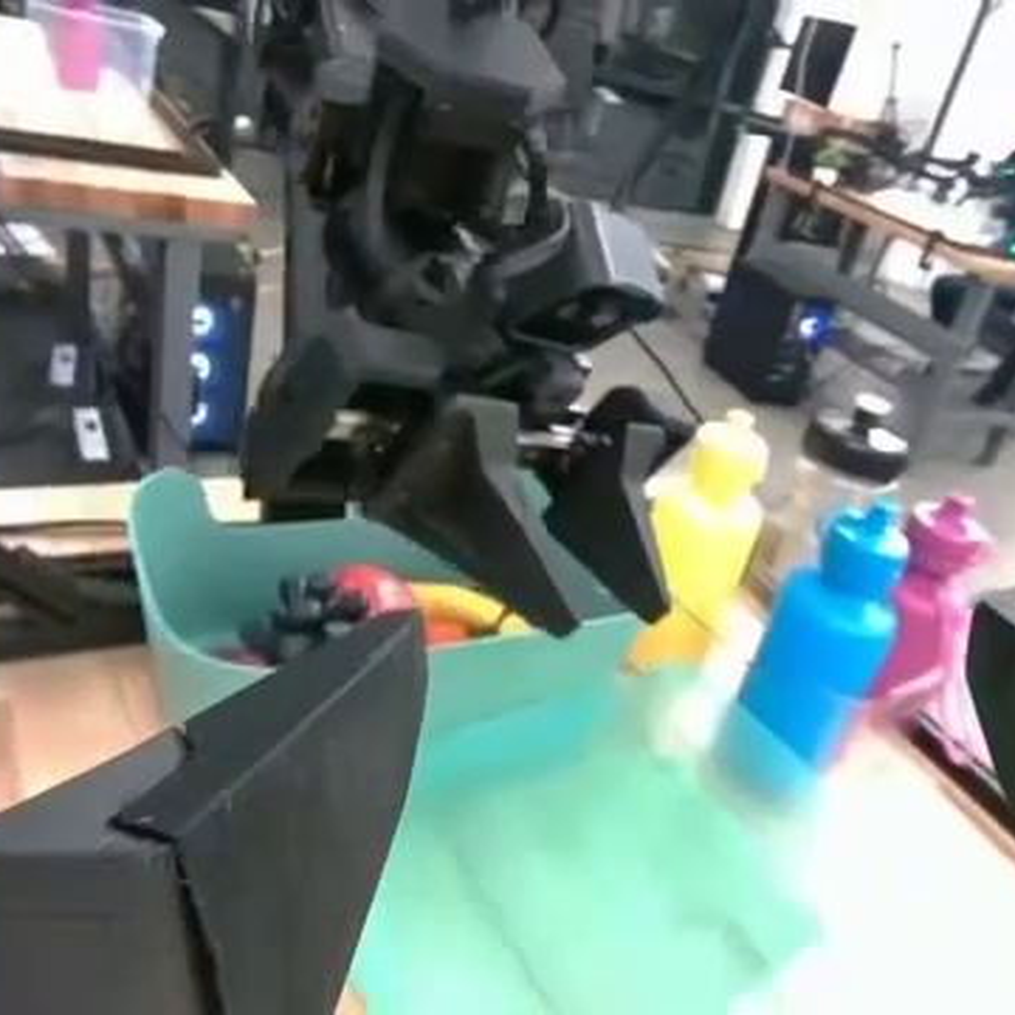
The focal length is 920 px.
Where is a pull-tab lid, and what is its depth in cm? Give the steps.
Position in the image: (852, 446)
Opposite edges: (817, 417), (906, 453)
Span in pixels = sqrt((906 - 817)^2 + (453 - 417)^2) = 96 px
True span: about 6.0 cm
Distance = focal length * true span / span in pixels = 920 * 6.0 / 96 = 57.5 cm
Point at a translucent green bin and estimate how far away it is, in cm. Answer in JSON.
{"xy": [215, 565], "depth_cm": 53.9}
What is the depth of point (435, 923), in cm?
44.6
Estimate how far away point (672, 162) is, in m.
5.642
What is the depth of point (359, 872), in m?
0.086
